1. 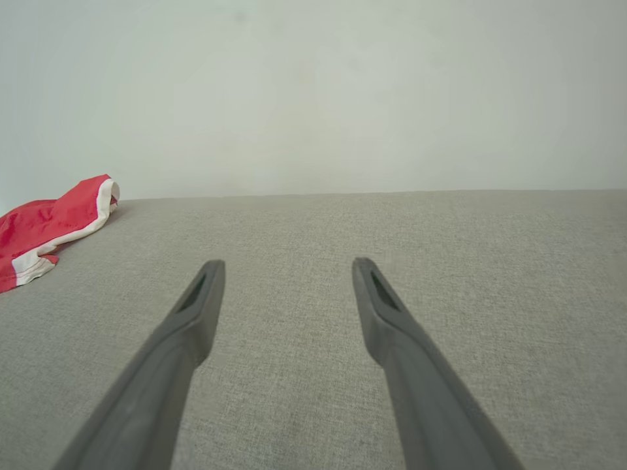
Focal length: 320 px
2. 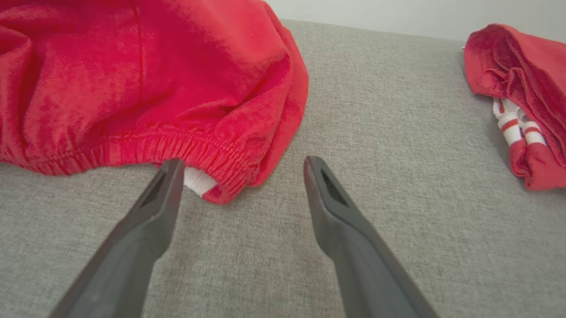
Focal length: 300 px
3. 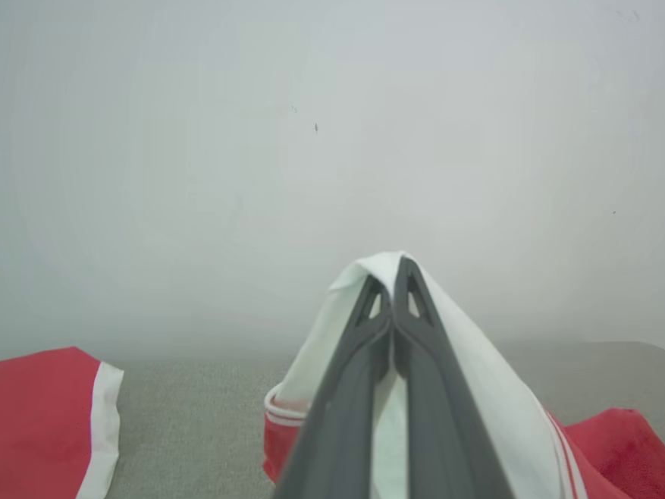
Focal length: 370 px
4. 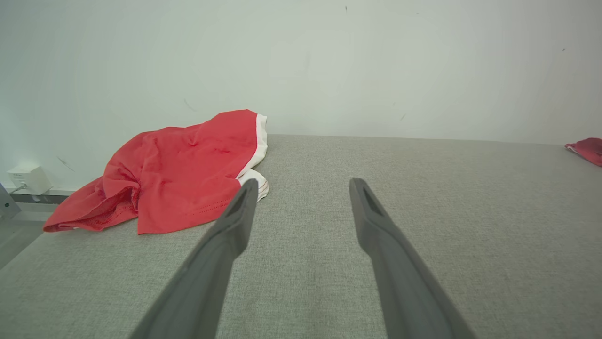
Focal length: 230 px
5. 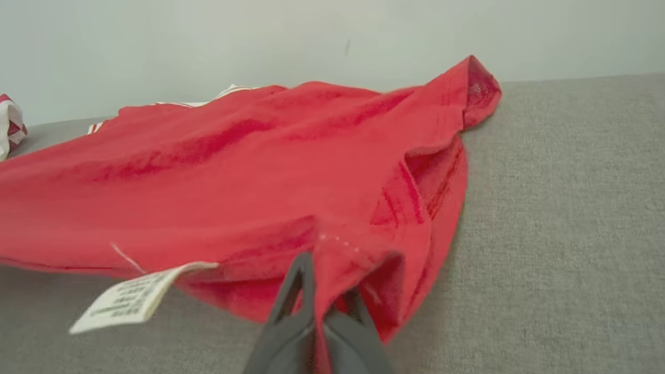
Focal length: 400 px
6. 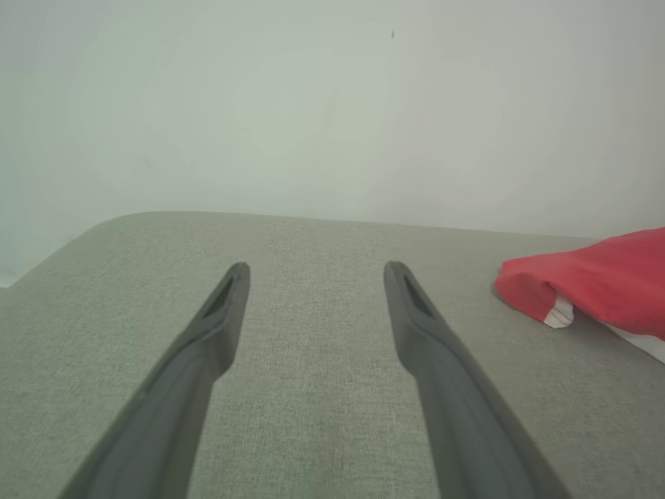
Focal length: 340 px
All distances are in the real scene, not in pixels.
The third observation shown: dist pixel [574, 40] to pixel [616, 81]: 11.3 centimetres
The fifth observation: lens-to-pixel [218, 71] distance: 61.9 centimetres
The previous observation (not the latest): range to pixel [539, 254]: 18.8 centimetres
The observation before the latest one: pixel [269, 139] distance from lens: 31.4 centimetres
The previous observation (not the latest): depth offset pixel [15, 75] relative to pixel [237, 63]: 14.9 centimetres
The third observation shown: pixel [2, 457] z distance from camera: 25.2 centimetres
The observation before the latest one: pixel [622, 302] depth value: 15.9 centimetres
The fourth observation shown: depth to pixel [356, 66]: 55.1 centimetres
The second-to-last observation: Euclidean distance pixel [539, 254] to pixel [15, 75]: 91.0 centimetres
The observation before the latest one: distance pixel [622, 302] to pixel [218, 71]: 58.5 centimetres
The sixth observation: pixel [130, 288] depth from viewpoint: 29.5 centimetres
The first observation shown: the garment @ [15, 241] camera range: 44.0 centimetres
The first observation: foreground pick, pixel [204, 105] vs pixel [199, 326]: Pixel [199, 326]
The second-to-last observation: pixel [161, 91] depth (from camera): 67.0 centimetres
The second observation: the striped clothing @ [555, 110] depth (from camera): 18.5 centimetres
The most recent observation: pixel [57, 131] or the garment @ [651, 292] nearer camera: The garment @ [651, 292]
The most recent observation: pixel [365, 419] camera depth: 20.3 centimetres
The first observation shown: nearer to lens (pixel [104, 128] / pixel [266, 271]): Pixel [266, 271]
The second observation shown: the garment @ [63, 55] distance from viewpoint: 12.0 centimetres
